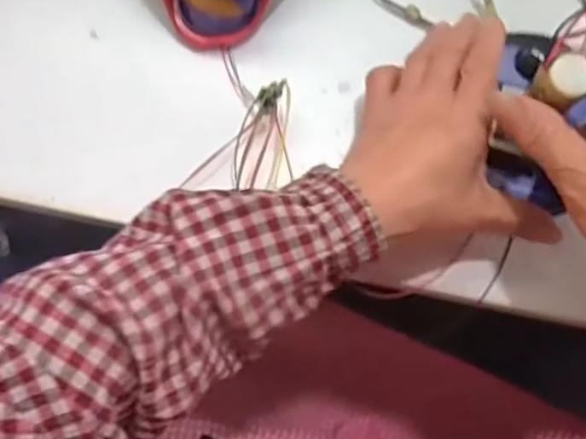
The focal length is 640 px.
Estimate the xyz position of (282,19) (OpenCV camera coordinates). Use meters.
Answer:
(-0.007, -0.135, 0.421)

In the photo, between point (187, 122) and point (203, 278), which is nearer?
point (203, 278)

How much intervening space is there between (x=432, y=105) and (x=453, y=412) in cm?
34.0

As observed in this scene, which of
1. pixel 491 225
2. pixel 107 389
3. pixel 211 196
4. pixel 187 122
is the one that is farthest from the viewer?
pixel 187 122

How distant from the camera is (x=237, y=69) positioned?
0.408 meters

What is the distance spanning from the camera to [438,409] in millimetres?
597

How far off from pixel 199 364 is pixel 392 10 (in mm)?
269

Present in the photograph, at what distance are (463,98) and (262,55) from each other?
0.136m

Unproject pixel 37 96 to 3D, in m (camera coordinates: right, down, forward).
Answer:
(-0.162, -0.078, 0.393)

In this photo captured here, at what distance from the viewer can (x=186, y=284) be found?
280 millimetres

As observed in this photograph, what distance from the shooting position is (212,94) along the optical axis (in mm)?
404

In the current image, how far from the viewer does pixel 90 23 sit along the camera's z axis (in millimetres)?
409

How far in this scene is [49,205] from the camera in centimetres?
37.7

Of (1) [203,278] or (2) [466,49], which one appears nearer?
(1) [203,278]

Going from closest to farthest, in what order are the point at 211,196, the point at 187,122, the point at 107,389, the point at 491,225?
the point at 107,389
the point at 211,196
the point at 491,225
the point at 187,122

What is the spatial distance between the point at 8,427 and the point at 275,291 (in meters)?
0.122

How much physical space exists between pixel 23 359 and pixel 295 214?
0.133m

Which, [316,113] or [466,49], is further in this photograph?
[316,113]

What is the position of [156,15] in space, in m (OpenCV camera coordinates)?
(-0.091, -0.135, 0.411)

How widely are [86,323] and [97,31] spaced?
220mm

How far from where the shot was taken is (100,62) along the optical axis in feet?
1.323

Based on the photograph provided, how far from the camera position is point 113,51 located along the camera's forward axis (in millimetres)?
406

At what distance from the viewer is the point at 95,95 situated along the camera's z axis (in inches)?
15.70
